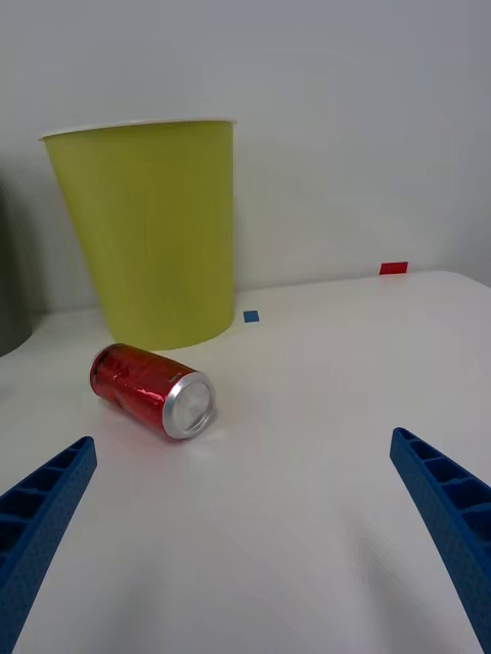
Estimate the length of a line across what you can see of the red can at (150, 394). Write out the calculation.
True span: about 5.4 cm
Opposite edges: (139, 422), (167, 358)
Apparent span = sqrt((167 - 139)^2 + (422 - 358)^2) = 70 px
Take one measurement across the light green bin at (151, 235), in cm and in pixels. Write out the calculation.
True span: about 16.8 cm
Opposite edges: (79, 243), (233, 230)
Apparent span = sqrt((233 - 79)^2 + (243 - 230)^2) = 155 px
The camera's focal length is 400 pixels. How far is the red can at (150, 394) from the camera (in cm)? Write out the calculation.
Distance from the camera = focal length * true span / apparent span = 400 * 5.4 / 70 = 30.9 cm
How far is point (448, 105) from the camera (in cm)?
54.0
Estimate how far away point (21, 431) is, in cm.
33.3
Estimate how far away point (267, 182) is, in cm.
55.7
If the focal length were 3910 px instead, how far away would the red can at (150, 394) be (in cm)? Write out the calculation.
Distance from the camera = focal length * true span / apparent span = 3910 * 5.4 / 70 = 301.6 cm
